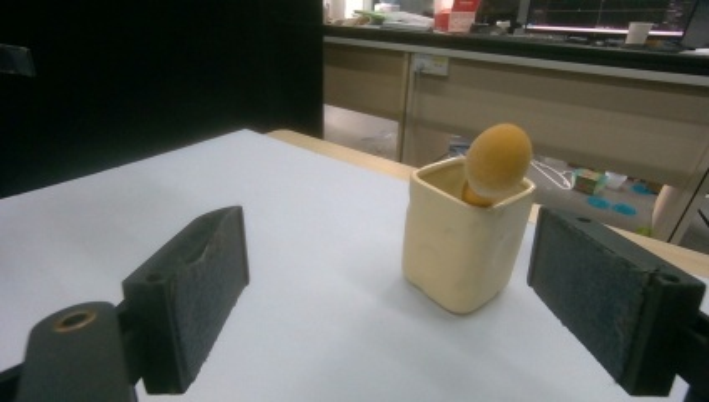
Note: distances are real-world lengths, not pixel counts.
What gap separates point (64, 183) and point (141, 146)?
52.5 cm

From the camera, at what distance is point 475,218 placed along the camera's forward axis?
0.261 m

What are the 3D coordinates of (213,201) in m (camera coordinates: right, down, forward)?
(-0.186, 0.001, 0.480)

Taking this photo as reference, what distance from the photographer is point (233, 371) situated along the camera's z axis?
0.861 feet

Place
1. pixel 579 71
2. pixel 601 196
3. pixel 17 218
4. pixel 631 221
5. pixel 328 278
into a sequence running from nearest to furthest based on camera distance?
pixel 328 278 < pixel 17 218 < pixel 579 71 < pixel 631 221 < pixel 601 196

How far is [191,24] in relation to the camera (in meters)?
1.104

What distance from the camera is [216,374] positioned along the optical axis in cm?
26.1

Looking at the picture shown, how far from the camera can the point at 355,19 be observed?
1.945 m

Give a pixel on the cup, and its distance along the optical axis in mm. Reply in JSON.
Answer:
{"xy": [467, 243], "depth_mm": 273}

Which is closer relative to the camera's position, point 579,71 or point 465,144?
point 579,71

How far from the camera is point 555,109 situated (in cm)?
142.8

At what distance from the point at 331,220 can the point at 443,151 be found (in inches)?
77.24

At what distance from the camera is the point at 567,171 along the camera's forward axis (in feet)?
7.047

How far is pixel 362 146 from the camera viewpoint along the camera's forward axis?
7.694 feet

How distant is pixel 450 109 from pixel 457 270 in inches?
60.28

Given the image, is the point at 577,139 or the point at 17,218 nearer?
the point at 17,218

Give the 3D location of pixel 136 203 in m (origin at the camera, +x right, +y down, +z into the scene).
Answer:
(-0.283, 0.003, 0.469)

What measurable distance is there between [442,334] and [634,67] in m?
0.947
